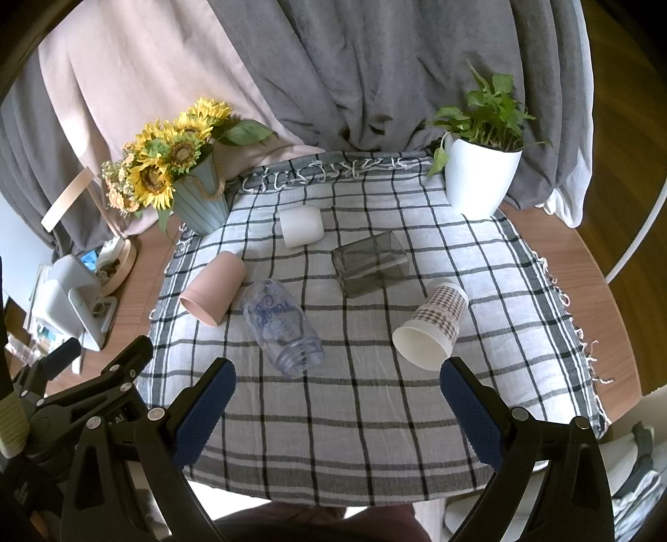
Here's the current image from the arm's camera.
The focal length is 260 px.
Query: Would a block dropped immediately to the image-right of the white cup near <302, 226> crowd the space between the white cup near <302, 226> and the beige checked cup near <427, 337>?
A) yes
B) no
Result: A)
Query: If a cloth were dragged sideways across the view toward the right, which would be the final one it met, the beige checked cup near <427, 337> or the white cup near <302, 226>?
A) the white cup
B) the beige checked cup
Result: B)
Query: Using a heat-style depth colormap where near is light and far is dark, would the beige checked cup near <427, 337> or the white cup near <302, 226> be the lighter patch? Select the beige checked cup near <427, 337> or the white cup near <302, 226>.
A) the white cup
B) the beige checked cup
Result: B)
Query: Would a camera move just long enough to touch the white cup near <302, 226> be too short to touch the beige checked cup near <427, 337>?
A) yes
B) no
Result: B)
